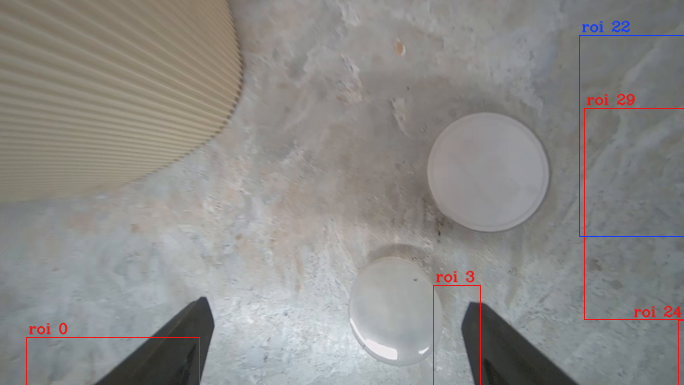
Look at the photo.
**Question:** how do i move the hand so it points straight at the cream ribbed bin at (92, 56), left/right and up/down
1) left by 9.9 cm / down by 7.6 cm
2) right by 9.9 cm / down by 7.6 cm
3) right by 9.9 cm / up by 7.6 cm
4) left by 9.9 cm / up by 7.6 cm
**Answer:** 4

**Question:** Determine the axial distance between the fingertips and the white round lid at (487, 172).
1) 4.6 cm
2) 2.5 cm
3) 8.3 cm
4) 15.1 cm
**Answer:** 3

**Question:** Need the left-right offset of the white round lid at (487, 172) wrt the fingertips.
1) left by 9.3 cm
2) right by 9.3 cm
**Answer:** 2

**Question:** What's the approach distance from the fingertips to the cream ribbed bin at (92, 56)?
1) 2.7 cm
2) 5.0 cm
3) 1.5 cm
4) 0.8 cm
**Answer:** 2

